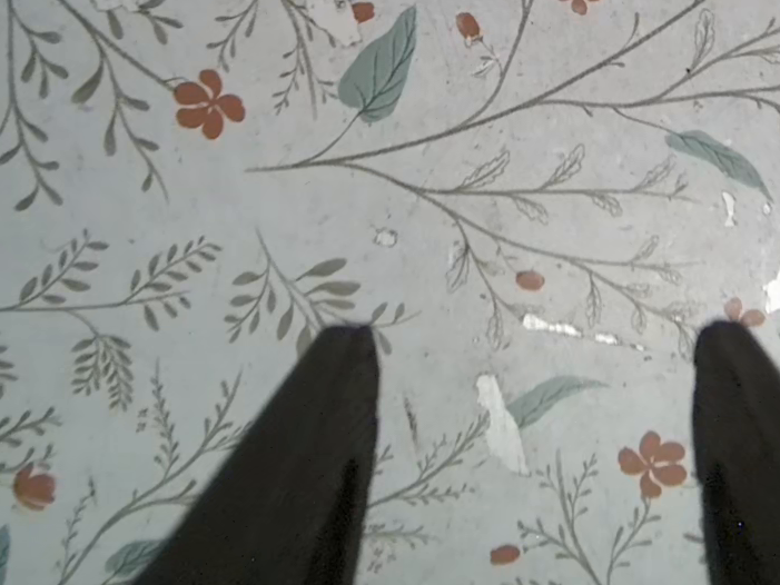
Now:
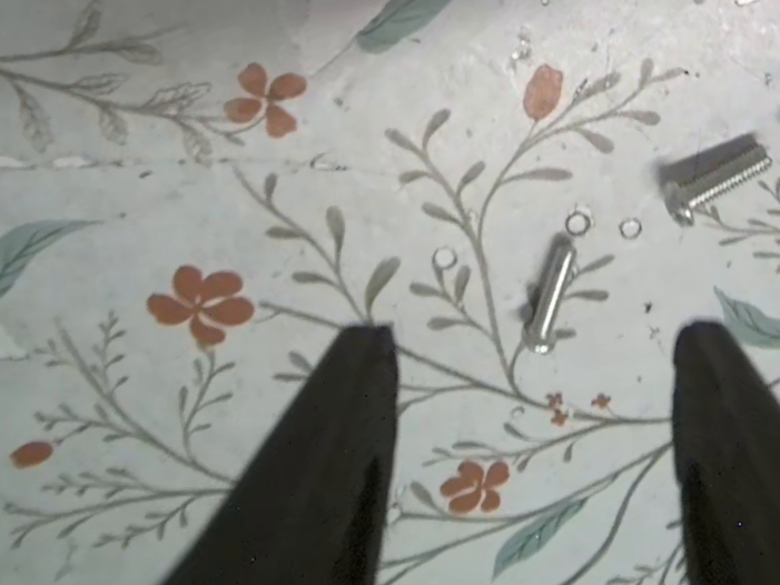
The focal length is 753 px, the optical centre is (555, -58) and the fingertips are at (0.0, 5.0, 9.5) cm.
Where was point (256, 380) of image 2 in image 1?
[670, 535]
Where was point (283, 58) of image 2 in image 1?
[754, 298]
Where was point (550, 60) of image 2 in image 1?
out of view
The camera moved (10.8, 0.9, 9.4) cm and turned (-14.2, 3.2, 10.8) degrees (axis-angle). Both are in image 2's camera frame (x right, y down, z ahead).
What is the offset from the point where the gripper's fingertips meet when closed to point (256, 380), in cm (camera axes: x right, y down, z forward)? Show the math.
Match in image 1: (670, 535)
Lens distortion: small
Without the rotation = (670, 535) rotated by (14.2, -3.2, -10.8) degrees = (692, 252)
Parallax in x = 692 - 256 = 436 px
Pixels from centre = 692 - 555 = 137 px
Depth = (focal length · move right - pixels from centre · move ahead) / parallax = (753 · 10.8 - 137 · 9.4) / 436 = (8132.4 - 1287.8) / 436 = 6844.6 / 436 = 15.7 cm
Right of the camera ≈ -6.2 cm
Down from the camera ≈ 8.6 cm
Offset = (right, down, depth) - fingertips = (-6.2, 8.6, 15.7) - (0.0, 5.0, 9.5) = (-6.2, 3.6, 6.2) cm
Between the fingers? no
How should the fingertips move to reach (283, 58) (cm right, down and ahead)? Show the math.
Match in image 1: (754, 298)
Lens distortion: small
Without the rotation = (754, 298) rotated by (14.2, -3.2, -10.8) degrees = (738, 53)
Parallax in x = 738 - 283 = 455 px
Pixels from centre = 738 - 555 = 183 px
Depth = (focal length · move right - pixels from centre · move ahead) / parallax = (753 · 10.8 - 183 · 9.4) / 455 = (8132.4 - 1720.2) / 455 = 6412.2 / 455 = 14.1 cm
Right of the camera ≈ -5.1 cm
Down from the camera ≈ 2.0 cm
Offset = (right, down, depth) - fingertips = (-5.1, 2.0, 14.1) - (0.0, 5.0, 9.5) = (-5.1, -3.0, 4.6) cm
Between the fingers? no
